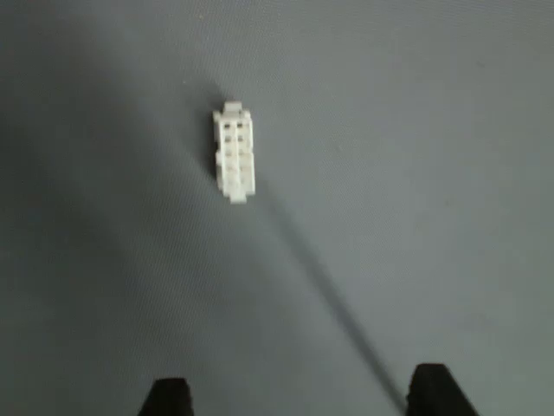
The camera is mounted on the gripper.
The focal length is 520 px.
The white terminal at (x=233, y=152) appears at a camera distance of 0.17 m.
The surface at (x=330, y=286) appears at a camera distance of 0.20 m.
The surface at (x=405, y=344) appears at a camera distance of 0.22 m.
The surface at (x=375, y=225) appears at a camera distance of 0.20 m.
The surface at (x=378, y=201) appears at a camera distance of 0.20 m.
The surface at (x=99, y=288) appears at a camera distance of 0.19 m.
